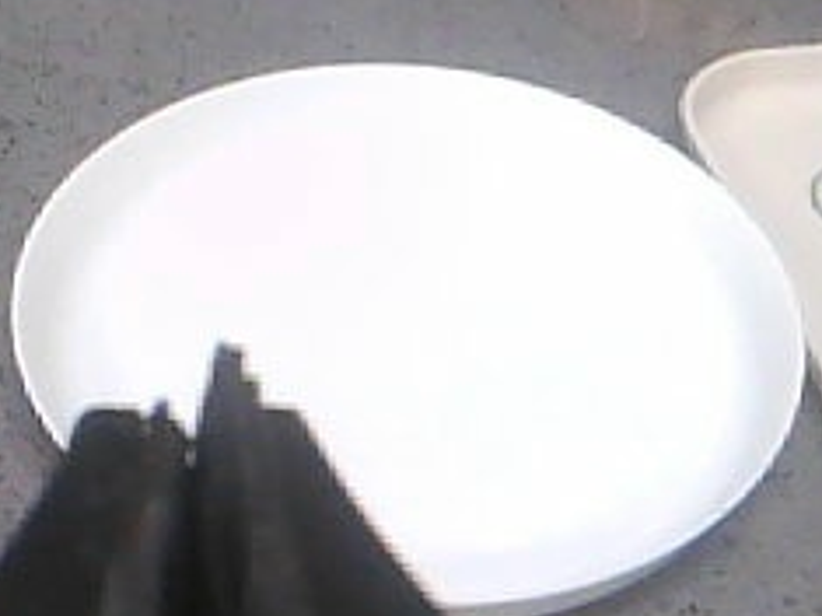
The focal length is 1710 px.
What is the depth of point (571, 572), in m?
0.361
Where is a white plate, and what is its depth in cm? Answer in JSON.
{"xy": [526, 323], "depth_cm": 43.2}
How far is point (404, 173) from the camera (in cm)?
47.4
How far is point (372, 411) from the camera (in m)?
0.408
